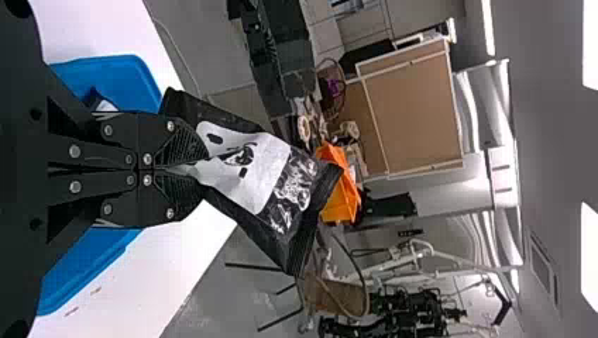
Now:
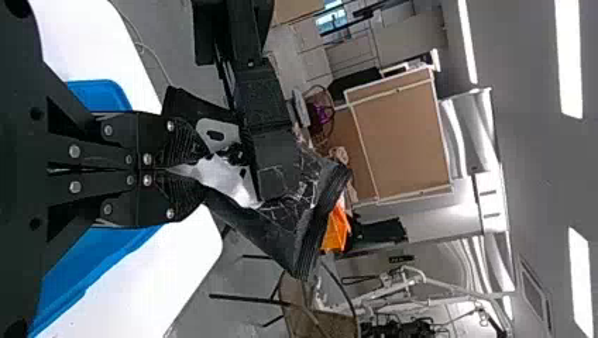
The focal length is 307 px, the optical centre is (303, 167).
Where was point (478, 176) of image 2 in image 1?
[491, 151]
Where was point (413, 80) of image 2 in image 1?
[428, 52]
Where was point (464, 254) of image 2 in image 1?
[474, 228]
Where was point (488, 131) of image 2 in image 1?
[504, 104]
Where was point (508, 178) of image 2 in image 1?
[522, 153]
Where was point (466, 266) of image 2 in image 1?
[475, 240]
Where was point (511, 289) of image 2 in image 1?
[519, 263]
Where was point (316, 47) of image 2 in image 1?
[328, 18]
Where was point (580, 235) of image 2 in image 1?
[593, 211]
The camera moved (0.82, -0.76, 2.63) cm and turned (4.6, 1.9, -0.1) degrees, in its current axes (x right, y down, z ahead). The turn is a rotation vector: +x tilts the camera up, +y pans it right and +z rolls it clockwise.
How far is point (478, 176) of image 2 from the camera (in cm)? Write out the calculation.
Match in image 1: (491, 151)
Lens distortion: small
With the camera's turn undone = (491, 151) rotated by (-4.6, -1.9, 0.1) degrees = (477, 176)
Disparity in x = 477 − 478 = -1 px, too small to triangulate
Estimated depth ≈ 416.9 cm
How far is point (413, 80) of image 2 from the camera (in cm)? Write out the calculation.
Match in image 1: (428, 52)
Lens distortion: small
With the camera's turn undone = (428, 52) rotated by (-4.6, -1.9, 0.1) degrees = (413, 81)
Disparity in y = 81 − 80 = 1 px, too small to triangulate
Estimated depth ≈ 353.0 cm
